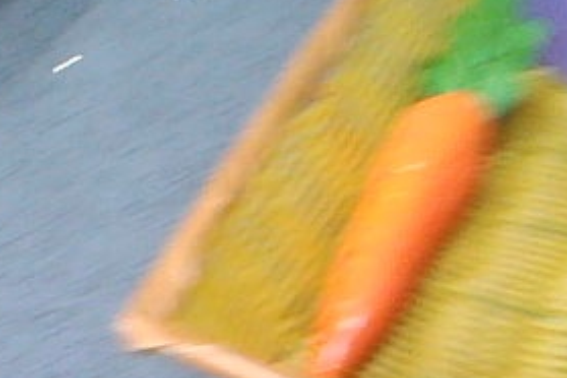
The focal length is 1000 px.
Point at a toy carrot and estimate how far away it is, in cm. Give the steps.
Location: (425, 171)
Opposite edges: (377, 157), (468, 202)
Size in pixels = sqrt((468 - 377)^2 + (202 - 157)^2) = 102 px
Actual size ≈ 3.9 cm
Distance from the camera = focal length * actual size / size in pixels = 1000 * 3.9 / 102 = 38.2 cm
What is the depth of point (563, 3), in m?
0.426
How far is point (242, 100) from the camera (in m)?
0.482
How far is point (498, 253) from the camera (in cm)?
39.3
